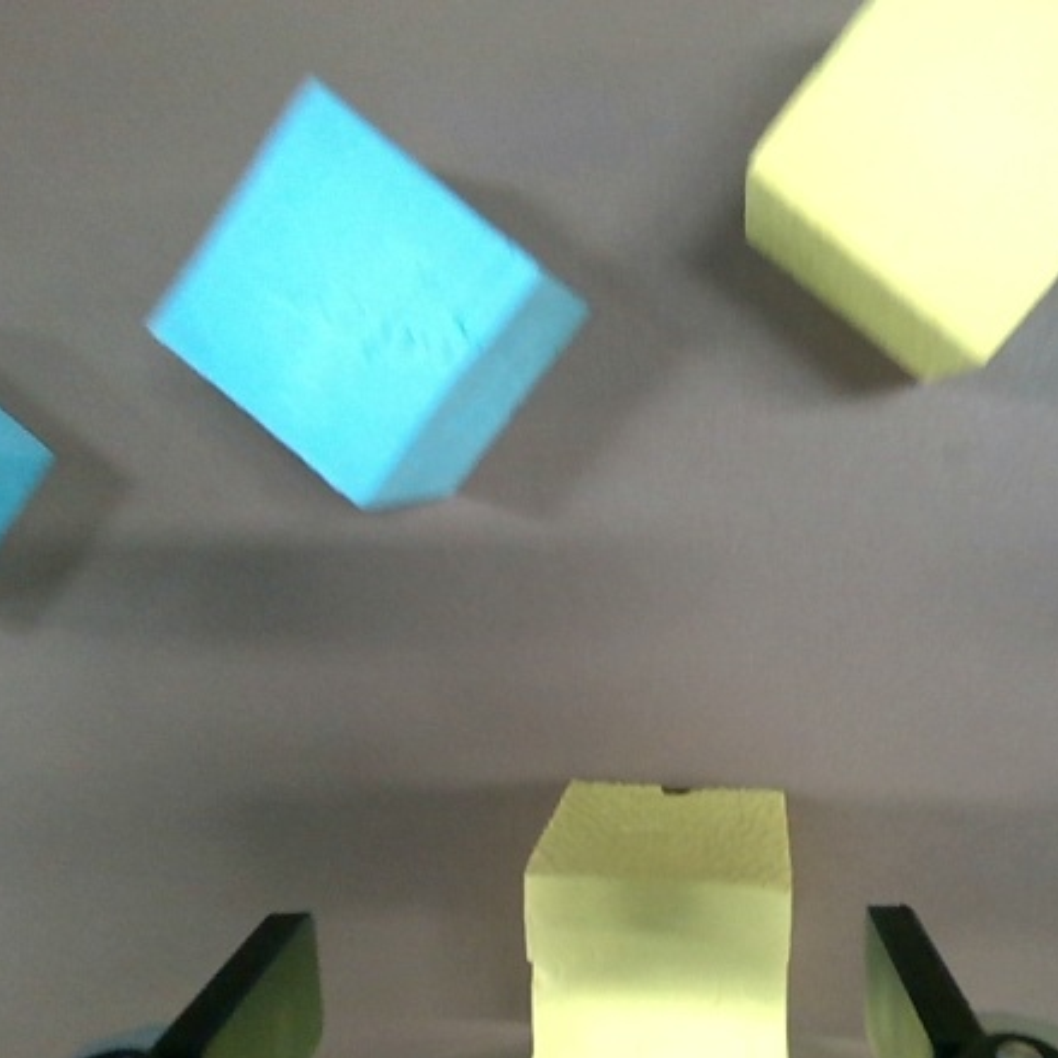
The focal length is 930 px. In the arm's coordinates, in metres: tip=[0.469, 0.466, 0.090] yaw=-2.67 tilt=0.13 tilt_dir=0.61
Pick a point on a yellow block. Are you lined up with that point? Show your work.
Yellow block: pixel (662, 948)
Spot straight below the gripper: (656, 753)
Gap right in the picture ≈ 0.009 m
Gap up in the picture ≈ -0.025 m
Picture right, in the arm's axes = (cos(yaw), sin(yaw)) = (cos(-2.67), sin(-2.67)) = (-0.891, -0.454)
Picture up, in the arm's axes = (-sin(yaw), cos(yaw)) = (0.454, -0.891)
Move = gap right · picture right + gap up · picture up = 0.009 · (-0.891, -0.454) + (-0.025) · (0.454, -0.891) = (-0.019, 0.018) m
New position = tip + move = (0.469, 0.466) + (-0.019, 0.018) = (0.450, 0.484) m
Length of the move = √((-0.019)² + 0.018²) = 0.026 m
Lined up (within 0.02 m)? 0.026 ≥ 0.02, so no
